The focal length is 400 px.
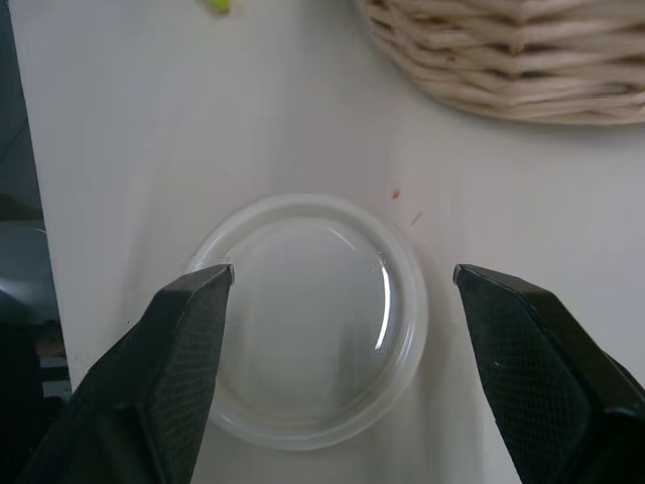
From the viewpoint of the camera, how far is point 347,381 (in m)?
0.125

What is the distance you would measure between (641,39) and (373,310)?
0.107 m

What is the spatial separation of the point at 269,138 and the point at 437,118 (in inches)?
2.83

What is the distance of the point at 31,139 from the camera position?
22.6 centimetres

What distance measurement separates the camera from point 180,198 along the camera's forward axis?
17.0 cm

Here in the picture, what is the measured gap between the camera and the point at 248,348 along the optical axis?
0.445 feet

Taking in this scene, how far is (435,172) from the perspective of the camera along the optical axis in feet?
0.507

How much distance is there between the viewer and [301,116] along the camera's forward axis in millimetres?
177

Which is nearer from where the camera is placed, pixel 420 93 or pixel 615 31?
pixel 615 31

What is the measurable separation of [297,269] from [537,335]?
8.9cm

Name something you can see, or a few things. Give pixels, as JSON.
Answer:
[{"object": "round clear plastic lid", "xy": [307, 318]}]

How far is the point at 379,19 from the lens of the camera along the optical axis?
152 mm

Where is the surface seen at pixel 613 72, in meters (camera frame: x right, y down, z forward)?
(0.089, -0.050, 0.117)

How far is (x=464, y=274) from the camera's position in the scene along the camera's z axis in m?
0.099

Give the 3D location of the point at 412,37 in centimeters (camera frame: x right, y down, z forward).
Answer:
(3.4, -7.3, 14.1)

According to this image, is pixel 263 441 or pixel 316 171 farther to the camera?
pixel 316 171

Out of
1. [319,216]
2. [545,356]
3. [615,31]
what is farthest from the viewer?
[319,216]
